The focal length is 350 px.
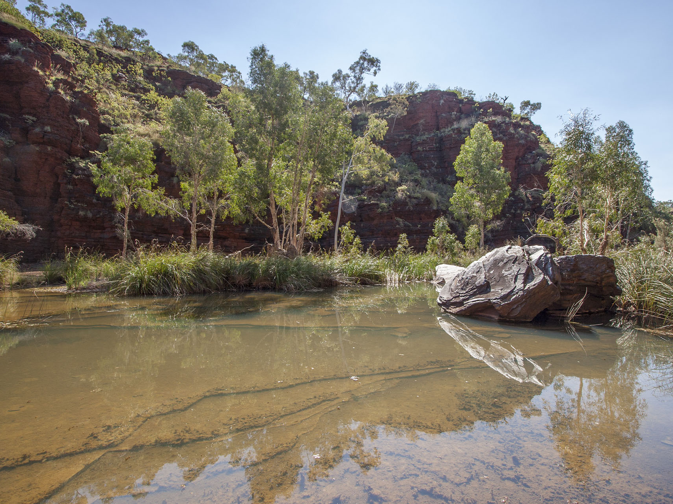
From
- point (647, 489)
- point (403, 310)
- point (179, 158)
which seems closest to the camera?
point (647, 489)

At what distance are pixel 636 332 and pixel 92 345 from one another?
25.0 feet

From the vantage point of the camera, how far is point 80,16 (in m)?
37.0

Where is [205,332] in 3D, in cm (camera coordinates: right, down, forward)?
(-183, 114, 497)

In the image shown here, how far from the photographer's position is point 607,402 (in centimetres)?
258

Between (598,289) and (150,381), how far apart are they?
25.7 ft

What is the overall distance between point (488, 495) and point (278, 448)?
43.5 inches

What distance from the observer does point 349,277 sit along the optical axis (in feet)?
41.0

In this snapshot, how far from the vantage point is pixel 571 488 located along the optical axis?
1613 millimetres

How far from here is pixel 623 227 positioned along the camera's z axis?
1086 inches

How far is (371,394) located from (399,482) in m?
1.08

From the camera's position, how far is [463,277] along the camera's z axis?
709 cm

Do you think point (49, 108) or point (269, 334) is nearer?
point (269, 334)

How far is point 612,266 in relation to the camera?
6.65 metres

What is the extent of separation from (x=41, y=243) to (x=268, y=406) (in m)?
22.3

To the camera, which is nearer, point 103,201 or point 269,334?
point 269,334

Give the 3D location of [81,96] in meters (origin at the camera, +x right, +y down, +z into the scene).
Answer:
(-15.52, -9.48, 21.88)

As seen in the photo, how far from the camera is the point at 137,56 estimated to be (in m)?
36.8

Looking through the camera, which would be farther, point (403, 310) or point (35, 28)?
point (35, 28)

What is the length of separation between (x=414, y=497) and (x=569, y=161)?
35.9ft

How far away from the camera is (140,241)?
21287 mm

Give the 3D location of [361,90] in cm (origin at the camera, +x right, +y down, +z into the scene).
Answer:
(326, -2051, 4409)

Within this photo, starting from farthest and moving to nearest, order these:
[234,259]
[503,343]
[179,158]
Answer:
1. [179,158]
2. [234,259]
3. [503,343]
